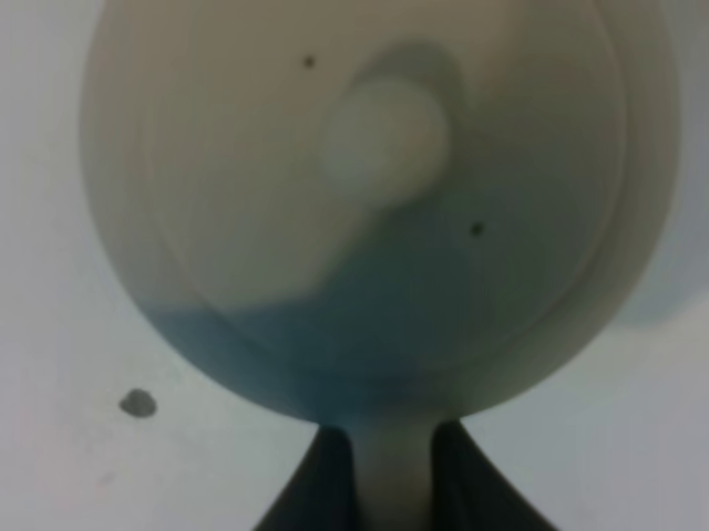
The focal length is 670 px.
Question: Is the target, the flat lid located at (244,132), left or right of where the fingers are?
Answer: Confirmed: left.

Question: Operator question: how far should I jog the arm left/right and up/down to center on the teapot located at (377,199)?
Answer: It needs 0.3 cm to the right and 3.2 cm up.

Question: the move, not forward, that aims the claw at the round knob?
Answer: Correction is 0.5 cm to the right and 4.4 cm up.

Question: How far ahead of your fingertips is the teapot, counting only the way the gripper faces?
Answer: 3.9 cm from the fingertips.

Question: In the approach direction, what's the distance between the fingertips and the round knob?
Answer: About 4.0 cm.

